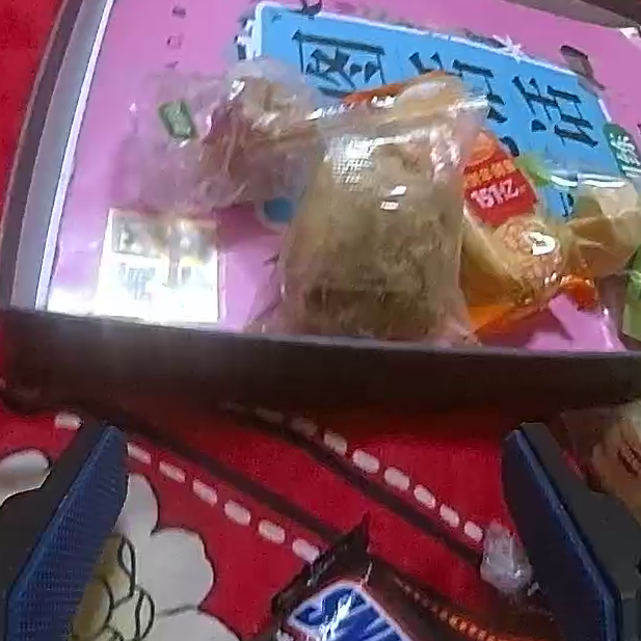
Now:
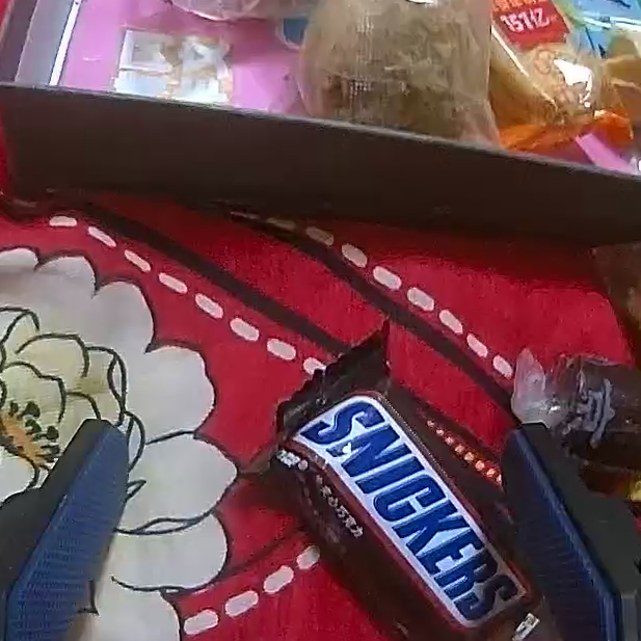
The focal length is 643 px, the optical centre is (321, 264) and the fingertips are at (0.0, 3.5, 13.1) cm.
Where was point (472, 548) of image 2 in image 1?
out of view
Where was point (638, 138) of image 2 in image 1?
[603, 293]
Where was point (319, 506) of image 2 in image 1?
out of view
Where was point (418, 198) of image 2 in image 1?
[394, 389]
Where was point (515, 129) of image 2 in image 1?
[486, 308]
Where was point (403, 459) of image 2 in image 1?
[384, 634]
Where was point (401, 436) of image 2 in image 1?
[381, 614]
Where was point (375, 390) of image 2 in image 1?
[358, 576]
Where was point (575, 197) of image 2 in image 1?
[542, 373]
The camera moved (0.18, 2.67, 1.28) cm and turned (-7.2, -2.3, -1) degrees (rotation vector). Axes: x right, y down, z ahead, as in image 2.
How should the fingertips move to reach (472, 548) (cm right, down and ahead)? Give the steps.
Match in image 1: out of view, so can't triangulate
Depth by eye ~ 11.4 cm
Right of the camera ~ 2.9 cm
Down from the camera ~ 5.5 cm
Offset = (right, down, depth) - fingertips = (2.9, 5.5, 11.4) - (0.0, 3.5, 13.1) = (2.9, 2.0, -1.7) cm
Would closing now pinch that exact spot? maybe
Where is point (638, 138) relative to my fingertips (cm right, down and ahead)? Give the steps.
Match in image 1: (603, 293)
Lens distortion: too large to triangulate
Depth by eye ~ 19.0 cm
Right of the camera ~ 10.4 cm
Down from the camera ~ -4.1 cm
Offset = (right, down, depth) - fingertips = (10.4, -4.1, 19.0) - (0.0, 3.5, 13.1) = (10.4, -7.6, 5.9) cm
Would closing now pinch that exact spot? no
